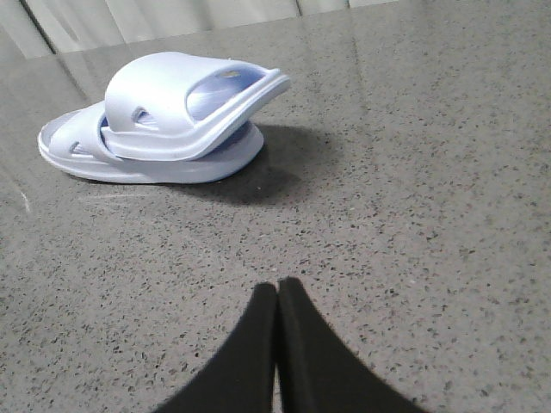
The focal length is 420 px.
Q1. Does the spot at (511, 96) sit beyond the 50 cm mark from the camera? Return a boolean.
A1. false

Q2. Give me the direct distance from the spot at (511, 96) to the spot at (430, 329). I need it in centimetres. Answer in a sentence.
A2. The straight-line distance between the spot at (511, 96) and the spot at (430, 329) is 21 cm.

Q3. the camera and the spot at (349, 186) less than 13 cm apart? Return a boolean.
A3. false

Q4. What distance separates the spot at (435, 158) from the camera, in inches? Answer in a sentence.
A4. The depth of the spot at (435, 158) is 11 in.

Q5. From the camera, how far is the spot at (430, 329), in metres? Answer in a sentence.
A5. Seen from the camera, the spot at (430, 329) lies at a depth of 0.20 m.

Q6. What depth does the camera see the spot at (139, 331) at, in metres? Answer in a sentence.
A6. The spot at (139, 331) is at a depth of 0.25 m.

